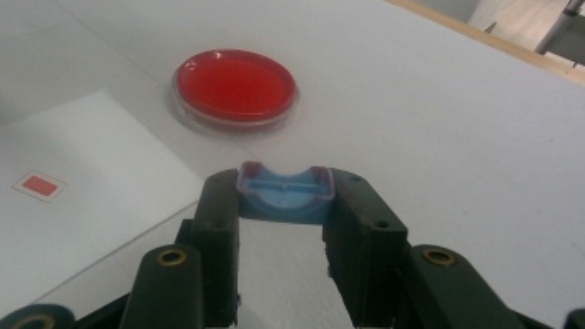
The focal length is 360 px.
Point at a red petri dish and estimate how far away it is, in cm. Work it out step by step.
Location: (235, 83)
Edges: (176, 89), (298, 89)
Apparent span = 298 - 176 = 122 px
Actual span ≈ 7.5 cm
Distance from the camera = focal length * actual span / apparent span = 360 * 7.5 / 122 = 22.1 cm
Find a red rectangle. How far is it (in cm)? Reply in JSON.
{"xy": [40, 185], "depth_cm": 17.2}
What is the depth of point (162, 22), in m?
0.300
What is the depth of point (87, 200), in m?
0.170
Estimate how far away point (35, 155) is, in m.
0.184
